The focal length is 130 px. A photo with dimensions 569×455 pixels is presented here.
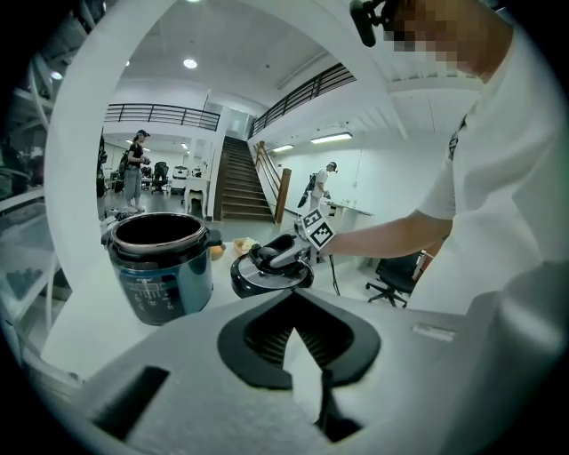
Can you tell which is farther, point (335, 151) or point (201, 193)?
point (335, 151)

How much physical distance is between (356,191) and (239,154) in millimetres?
4023

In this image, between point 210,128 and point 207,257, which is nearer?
point 207,257

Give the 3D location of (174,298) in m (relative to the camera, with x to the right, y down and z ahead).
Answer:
(-0.219, 0.141, 0.197)

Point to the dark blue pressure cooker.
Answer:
[160, 267]

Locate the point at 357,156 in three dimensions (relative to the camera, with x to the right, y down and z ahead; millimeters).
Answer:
(1642, -1617, 2731)

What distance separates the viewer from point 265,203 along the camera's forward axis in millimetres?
3505

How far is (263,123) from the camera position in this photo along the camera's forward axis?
433.4 centimetres

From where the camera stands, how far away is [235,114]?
188.88 inches

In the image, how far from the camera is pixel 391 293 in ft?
4.515

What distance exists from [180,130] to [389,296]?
7673mm

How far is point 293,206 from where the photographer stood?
175.82 inches

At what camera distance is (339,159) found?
3137 millimetres

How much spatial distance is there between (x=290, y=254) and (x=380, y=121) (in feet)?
10.374

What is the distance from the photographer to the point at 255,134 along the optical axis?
4.406m

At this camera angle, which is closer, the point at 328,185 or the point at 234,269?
the point at 234,269

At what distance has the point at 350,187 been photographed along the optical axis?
2.913 meters

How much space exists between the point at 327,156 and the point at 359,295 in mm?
3415
